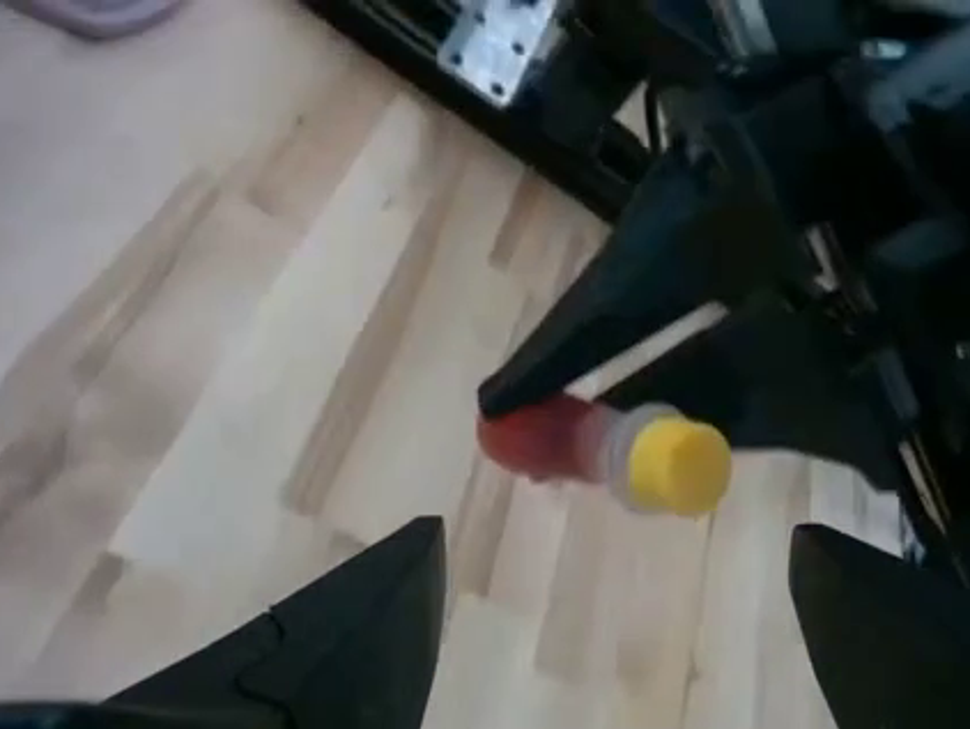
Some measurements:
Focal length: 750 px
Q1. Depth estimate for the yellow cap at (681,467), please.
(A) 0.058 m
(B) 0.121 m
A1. (B)

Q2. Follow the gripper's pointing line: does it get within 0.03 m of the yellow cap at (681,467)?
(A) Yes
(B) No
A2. (A)

